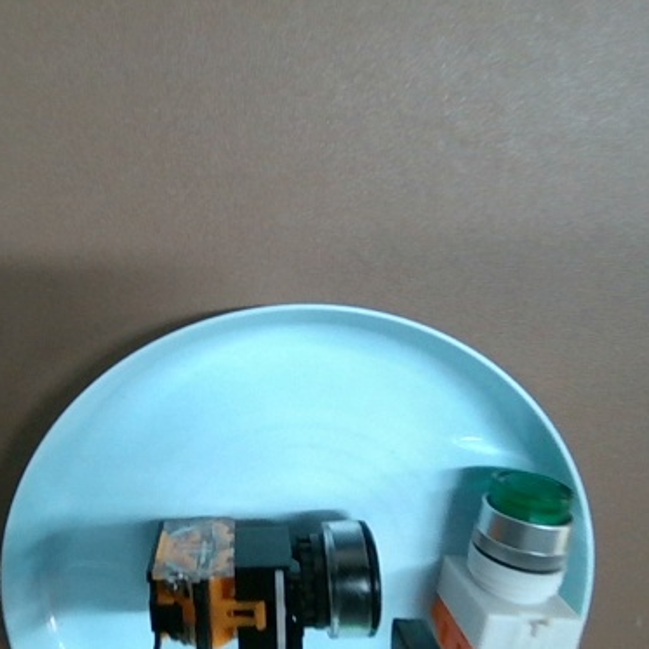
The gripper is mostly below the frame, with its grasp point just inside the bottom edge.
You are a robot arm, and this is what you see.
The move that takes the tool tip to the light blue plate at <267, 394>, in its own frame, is 1.9 cm right, 5.4 cm up and 4.9 cm forward.
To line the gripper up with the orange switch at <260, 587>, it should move 1.6 cm right and 0.2 cm up.
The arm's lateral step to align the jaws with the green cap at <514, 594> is 9.1 cm right.
